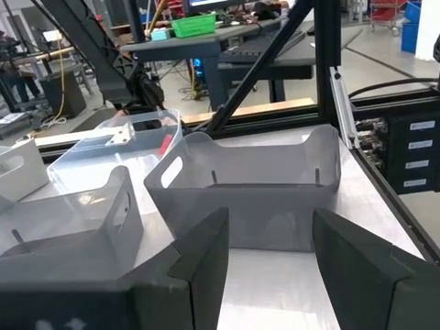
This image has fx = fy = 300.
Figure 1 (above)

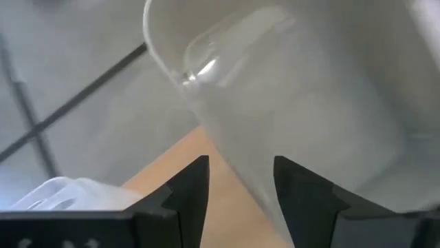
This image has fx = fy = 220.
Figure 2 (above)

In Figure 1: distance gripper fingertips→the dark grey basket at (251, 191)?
Close to 16.7 cm.
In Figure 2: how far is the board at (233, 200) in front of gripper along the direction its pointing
Approximately 10.3 cm.
